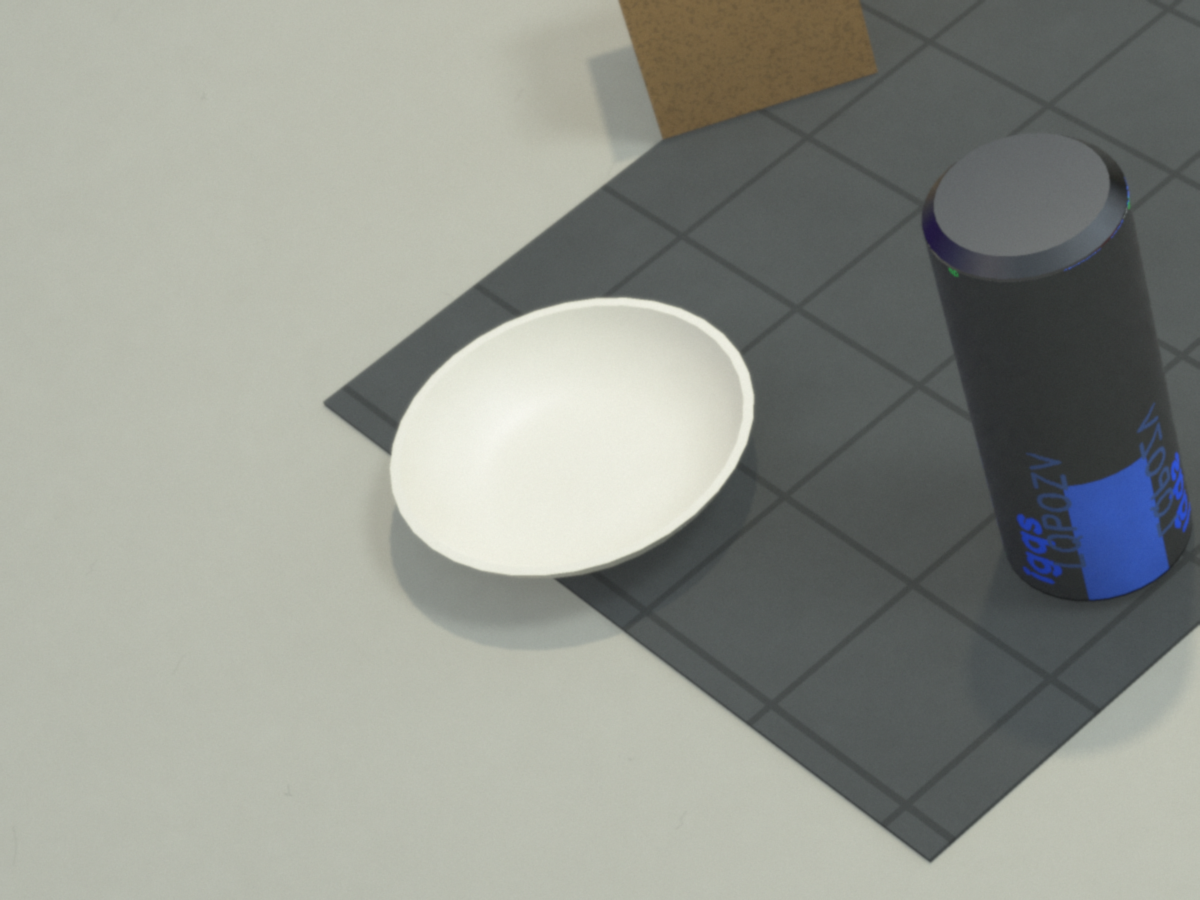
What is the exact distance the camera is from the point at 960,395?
1.052 metres

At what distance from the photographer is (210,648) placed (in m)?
1.061

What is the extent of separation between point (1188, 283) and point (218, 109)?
360mm

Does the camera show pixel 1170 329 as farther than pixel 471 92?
No

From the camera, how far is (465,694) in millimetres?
1023

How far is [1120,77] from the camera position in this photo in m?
1.129

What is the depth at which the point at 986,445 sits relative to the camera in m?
0.954

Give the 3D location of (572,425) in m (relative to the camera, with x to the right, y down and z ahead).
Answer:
(-0.008, -0.007, 1.078)

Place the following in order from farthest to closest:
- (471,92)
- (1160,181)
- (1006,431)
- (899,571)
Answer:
1. (471,92)
2. (1160,181)
3. (899,571)
4. (1006,431)

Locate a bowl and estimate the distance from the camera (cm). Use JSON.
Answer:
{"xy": [572, 438], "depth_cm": 107.4}

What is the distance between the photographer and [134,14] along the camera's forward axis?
1.286m

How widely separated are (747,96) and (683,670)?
0.233 metres

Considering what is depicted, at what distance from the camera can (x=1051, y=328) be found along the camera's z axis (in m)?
0.905

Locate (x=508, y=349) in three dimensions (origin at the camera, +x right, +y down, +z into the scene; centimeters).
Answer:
(-2.8, -3.1, 108.8)

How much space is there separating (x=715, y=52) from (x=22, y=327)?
0.248m

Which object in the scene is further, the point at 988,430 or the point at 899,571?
the point at 899,571

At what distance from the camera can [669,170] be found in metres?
1.152

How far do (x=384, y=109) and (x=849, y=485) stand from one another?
0.260 m
